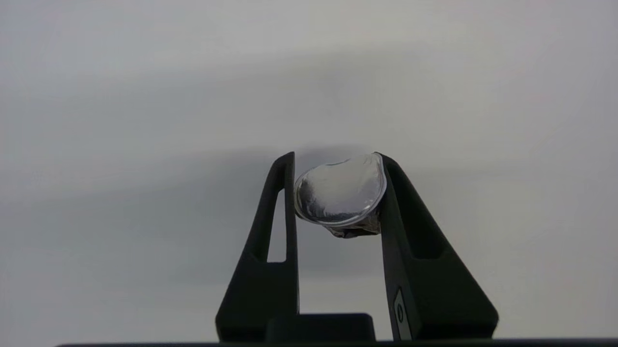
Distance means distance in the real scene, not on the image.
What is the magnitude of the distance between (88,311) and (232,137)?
149 mm

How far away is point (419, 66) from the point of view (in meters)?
0.151

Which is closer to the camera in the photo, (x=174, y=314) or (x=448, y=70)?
(x=448, y=70)

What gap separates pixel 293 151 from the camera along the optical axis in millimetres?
161

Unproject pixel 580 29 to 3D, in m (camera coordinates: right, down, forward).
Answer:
(0.125, -0.070, 0.144)

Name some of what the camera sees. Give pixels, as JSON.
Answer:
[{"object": "coffee capsule", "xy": [340, 195]}]

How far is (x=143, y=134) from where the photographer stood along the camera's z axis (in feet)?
0.534

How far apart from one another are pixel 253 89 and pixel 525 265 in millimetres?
182

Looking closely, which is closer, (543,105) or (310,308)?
(543,105)

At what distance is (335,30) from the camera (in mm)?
147

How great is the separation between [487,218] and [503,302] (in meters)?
0.058

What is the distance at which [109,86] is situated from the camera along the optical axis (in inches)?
6.15

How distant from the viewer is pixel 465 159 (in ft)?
0.534

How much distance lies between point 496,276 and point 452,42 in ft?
0.439

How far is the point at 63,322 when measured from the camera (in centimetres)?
19.8

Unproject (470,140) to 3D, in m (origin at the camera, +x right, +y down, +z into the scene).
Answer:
(0.081, -0.019, 0.160)

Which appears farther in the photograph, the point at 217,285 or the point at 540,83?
the point at 217,285

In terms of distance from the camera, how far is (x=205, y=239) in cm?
17.9
